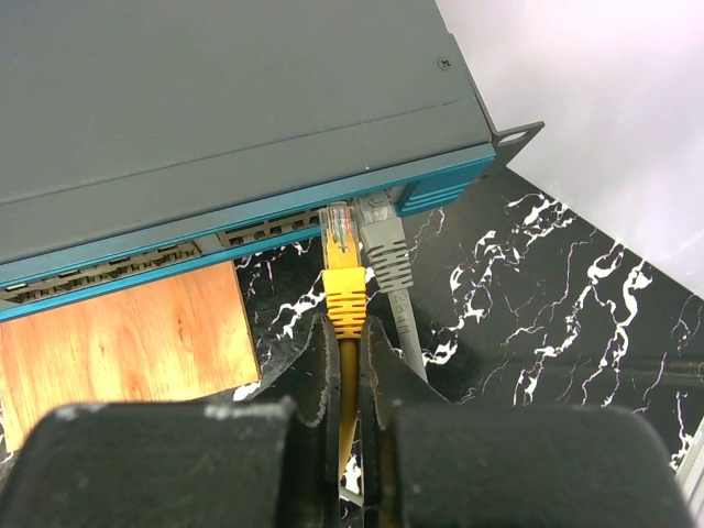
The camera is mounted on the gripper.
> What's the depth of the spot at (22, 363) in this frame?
38.2 centimetres
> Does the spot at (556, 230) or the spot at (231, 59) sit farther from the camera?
The spot at (556, 230)
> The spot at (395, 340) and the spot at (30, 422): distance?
33.4 centimetres
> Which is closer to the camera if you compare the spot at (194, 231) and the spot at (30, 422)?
The spot at (194, 231)
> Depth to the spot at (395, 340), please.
41.9 centimetres
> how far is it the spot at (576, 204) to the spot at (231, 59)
41.4 centimetres
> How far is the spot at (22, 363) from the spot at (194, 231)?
38.1 centimetres
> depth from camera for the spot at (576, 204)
44.5 centimetres
